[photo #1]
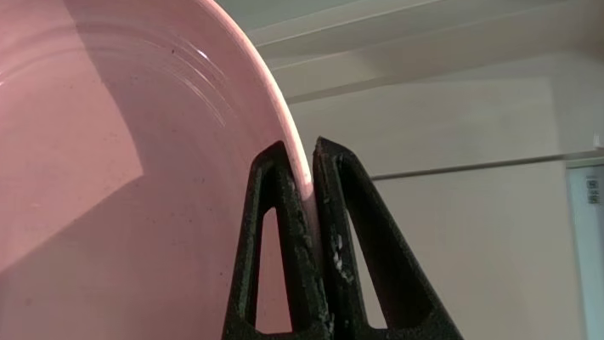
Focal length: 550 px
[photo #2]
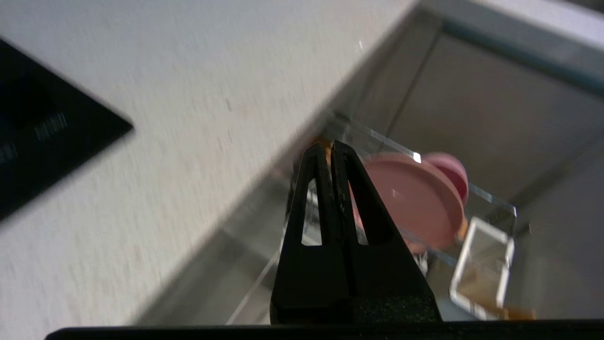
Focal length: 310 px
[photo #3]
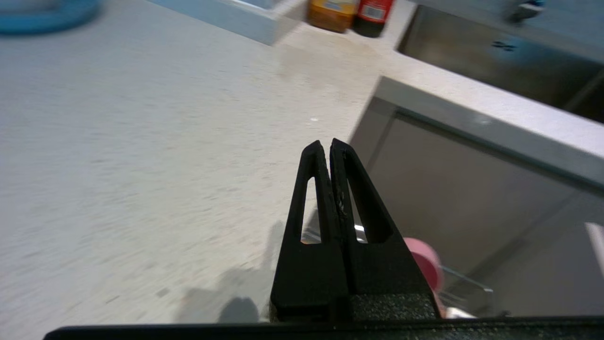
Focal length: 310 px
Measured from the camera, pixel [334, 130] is 33.1 cm away.
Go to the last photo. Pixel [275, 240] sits 23.2 cm from the camera.
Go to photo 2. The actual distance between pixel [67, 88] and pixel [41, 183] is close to 10.5 cm.
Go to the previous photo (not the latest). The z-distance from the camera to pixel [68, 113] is 25.7 cm.
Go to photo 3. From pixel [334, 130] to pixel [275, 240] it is 14.9 cm.
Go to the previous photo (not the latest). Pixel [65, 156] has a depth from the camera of 23.1 cm.
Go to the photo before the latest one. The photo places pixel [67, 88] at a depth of 27.5 cm.
